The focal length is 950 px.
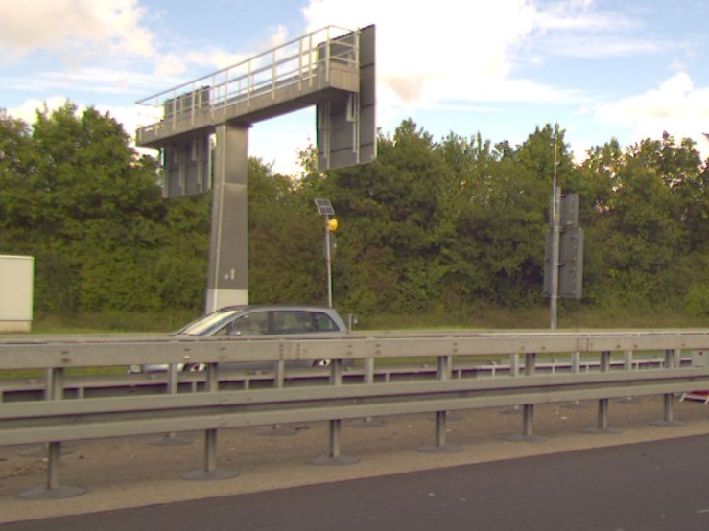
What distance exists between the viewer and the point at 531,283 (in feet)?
181

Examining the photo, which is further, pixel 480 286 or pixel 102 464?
pixel 480 286

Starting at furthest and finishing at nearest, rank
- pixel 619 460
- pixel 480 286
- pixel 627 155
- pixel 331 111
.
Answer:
1. pixel 627 155
2. pixel 480 286
3. pixel 331 111
4. pixel 619 460

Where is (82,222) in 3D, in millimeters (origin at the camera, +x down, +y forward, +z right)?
(-1956, 49106, -13126)

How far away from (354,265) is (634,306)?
1816cm

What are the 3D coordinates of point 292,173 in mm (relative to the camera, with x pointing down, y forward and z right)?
(-5663, 62712, -3835)

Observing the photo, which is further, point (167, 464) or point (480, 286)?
point (480, 286)

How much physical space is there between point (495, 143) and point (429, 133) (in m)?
6.84

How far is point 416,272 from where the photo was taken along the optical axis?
52795 millimetres

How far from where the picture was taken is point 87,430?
304 inches

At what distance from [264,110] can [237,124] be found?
75.5 inches

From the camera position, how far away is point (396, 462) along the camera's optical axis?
30.1ft

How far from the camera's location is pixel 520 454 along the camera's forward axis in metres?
9.50

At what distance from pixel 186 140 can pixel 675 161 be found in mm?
39401

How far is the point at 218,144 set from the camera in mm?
30365

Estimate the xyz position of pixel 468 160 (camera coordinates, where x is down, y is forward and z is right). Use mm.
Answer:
(-6178, 58175, 7095)

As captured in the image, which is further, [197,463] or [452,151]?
[452,151]

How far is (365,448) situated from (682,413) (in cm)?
546

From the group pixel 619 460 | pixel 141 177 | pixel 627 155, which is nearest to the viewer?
pixel 619 460

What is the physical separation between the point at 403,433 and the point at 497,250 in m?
42.4

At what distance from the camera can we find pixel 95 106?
5128 cm

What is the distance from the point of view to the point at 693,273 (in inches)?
2357

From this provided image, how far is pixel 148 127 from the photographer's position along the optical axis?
3525cm
